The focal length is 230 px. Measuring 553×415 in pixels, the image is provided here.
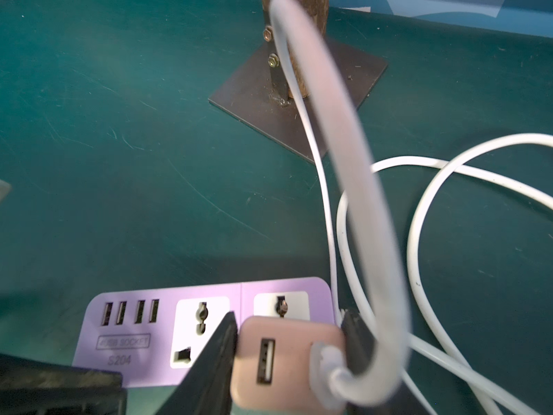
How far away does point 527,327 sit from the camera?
153 millimetres

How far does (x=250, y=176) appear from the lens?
221mm

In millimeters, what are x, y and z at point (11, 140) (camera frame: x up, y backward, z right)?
(71, -277, -304)

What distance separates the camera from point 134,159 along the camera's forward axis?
9.66 inches

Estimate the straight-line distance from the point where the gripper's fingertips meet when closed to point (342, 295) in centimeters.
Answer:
8.9

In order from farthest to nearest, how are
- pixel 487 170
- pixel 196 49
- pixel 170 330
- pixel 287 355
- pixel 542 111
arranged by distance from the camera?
1. pixel 196 49
2. pixel 542 111
3. pixel 487 170
4. pixel 170 330
5. pixel 287 355

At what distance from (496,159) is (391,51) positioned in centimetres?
15.5

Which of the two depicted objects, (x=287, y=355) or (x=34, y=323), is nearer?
(x=287, y=355)

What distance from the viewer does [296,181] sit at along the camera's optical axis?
213mm

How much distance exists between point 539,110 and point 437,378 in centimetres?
24.6

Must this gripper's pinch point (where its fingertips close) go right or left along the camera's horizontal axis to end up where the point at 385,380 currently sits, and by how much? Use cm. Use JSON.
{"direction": "right", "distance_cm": 2.1}

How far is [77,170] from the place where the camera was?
0.249 meters

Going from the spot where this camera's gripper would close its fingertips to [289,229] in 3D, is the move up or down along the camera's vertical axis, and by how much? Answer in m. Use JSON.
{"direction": "up", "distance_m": 0.029}

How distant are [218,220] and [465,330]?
19.8 centimetres

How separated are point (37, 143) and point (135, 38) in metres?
0.178

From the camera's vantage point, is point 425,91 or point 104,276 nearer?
point 104,276

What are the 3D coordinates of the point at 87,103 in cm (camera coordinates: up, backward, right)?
(11.7, -28.5, -22.8)

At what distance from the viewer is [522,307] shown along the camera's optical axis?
15.7 centimetres

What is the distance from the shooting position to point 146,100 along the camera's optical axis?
27.6 centimetres

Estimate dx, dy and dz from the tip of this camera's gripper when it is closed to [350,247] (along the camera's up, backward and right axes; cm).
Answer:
(1.7, -8.9, 5.1)

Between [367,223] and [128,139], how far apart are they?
282mm

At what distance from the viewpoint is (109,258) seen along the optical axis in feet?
0.686

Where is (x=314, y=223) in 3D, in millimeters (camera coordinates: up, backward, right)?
(-12, -197, 33)

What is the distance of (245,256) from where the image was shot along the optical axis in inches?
7.64

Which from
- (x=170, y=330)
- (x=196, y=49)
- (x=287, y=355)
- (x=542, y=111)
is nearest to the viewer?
(x=287, y=355)

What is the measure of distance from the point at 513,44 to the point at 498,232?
217 millimetres

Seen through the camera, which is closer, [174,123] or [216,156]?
[216,156]
